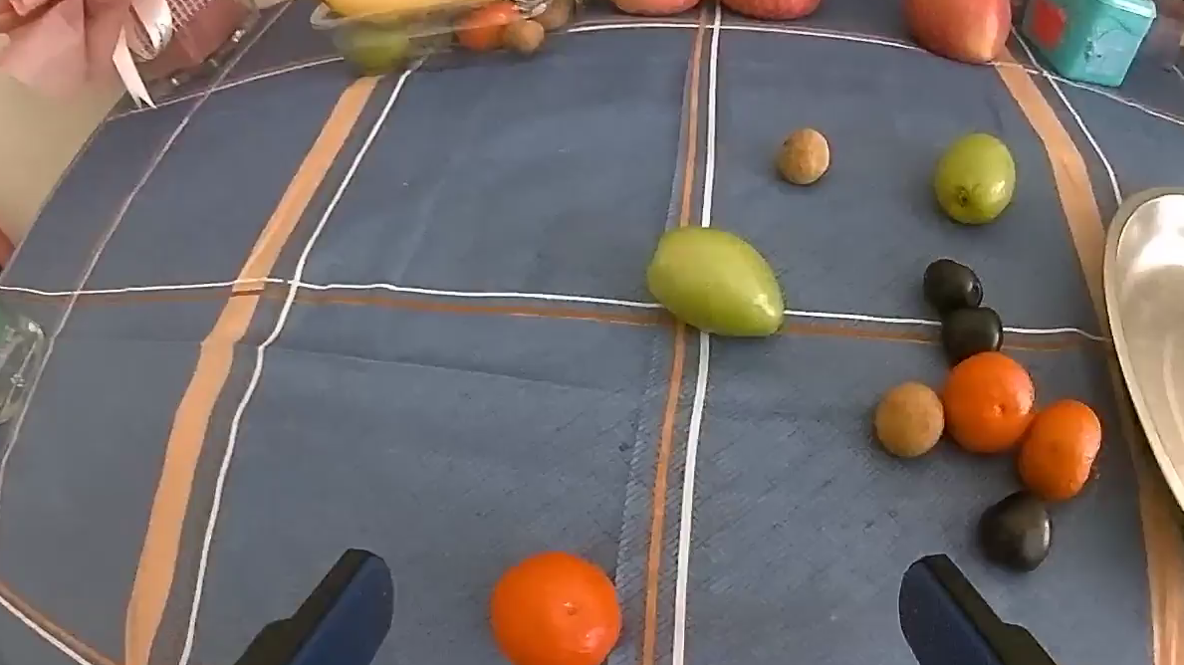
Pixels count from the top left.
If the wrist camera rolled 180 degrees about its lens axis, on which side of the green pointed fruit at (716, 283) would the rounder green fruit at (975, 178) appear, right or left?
left
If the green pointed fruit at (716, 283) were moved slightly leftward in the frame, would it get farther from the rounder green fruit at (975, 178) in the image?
yes
